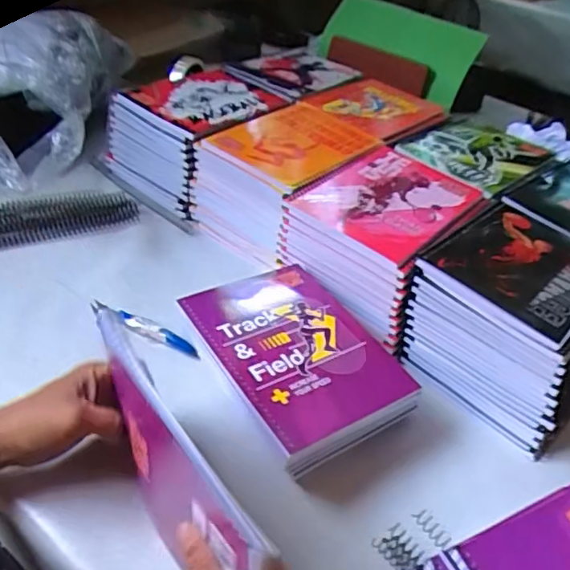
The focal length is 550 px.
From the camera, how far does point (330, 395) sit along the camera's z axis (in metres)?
0.471

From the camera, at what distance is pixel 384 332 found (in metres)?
0.575

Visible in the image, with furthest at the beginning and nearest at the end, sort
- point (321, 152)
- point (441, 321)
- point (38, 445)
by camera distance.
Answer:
point (321, 152), point (441, 321), point (38, 445)

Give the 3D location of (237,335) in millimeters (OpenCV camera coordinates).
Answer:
(-44, 46, 508)

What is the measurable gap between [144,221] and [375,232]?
31.5cm

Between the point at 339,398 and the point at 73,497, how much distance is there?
22.3cm

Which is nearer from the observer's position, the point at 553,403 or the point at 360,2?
the point at 553,403

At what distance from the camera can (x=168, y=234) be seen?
0.709m

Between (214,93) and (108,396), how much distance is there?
49.8 cm

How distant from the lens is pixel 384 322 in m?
0.570

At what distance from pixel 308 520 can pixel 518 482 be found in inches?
7.89

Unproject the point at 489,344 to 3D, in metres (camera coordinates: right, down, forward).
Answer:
(0.189, 0.054, 0.511)

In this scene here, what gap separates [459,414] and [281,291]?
21.5cm

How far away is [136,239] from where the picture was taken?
0.695 m

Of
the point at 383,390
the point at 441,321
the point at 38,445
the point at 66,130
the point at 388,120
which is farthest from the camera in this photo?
the point at 388,120

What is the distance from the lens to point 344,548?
432 millimetres

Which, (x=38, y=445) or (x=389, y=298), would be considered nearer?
(x=38, y=445)

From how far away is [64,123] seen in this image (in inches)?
23.19

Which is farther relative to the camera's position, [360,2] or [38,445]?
[360,2]

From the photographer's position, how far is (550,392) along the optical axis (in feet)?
1.607

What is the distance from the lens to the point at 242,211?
0.658 meters

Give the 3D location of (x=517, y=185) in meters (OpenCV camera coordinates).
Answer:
(0.291, -0.124, 0.693)

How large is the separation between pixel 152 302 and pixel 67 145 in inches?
7.74
